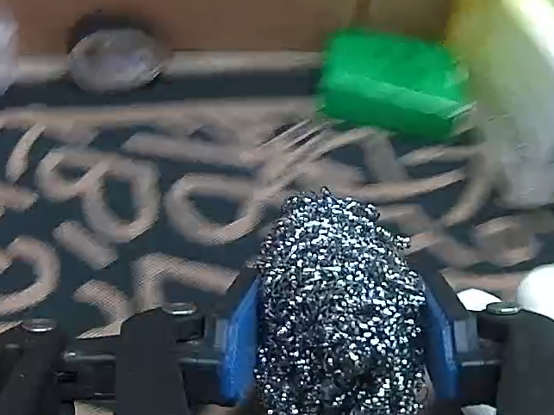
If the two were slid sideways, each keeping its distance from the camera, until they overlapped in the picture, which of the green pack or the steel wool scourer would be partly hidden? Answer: the green pack
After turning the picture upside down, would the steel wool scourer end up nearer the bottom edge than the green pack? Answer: no
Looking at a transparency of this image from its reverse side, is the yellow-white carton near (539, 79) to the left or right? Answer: left
